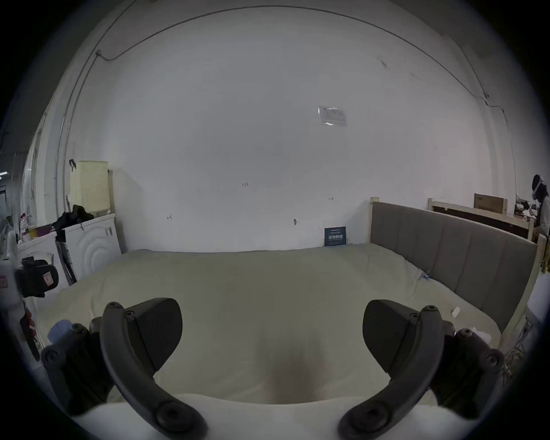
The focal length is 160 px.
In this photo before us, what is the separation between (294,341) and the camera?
14.86 inches

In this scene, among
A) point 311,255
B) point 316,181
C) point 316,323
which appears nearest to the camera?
point 316,323

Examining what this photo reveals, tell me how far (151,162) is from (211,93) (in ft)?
2.406

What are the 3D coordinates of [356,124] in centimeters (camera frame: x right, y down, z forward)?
(64.7, -76.2, 104.3)

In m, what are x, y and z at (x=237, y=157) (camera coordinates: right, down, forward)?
(-0.266, -0.440, 1.062)

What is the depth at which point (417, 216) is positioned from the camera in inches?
24.49

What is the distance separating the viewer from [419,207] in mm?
1194

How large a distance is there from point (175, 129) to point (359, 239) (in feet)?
5.597

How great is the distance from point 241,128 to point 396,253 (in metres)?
1.284

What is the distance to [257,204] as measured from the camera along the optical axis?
1.131 m

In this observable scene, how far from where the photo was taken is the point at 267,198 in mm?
1126

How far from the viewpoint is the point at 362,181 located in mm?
1130

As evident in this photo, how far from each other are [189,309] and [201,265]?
0.409 m

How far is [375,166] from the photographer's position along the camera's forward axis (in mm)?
1111

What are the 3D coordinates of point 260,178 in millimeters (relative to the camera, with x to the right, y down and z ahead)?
(-102, -288, 1099)

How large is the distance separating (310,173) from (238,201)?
1.802 ft

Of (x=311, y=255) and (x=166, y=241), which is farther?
(x=166, y=241)

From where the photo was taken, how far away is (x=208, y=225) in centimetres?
114.2

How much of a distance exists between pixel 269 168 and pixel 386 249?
940mm

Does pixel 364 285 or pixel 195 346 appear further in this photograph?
pixel 364 285

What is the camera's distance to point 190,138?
3.323ft

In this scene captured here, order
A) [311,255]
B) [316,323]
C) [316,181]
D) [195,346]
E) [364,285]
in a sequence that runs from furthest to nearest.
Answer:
1. [316,181]
2. [311,255]
3. [364,285]
4. [316,323]
5. [195,346]
